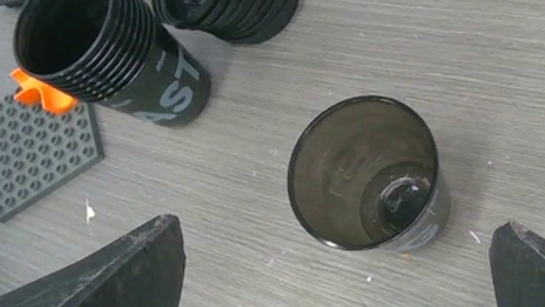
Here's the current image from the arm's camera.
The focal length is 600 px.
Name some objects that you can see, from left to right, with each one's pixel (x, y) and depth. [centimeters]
- orange plastic object: [51, 99]; 54.8 cm
- transparent black plastic cup: [365, 175]; 39.3 cm

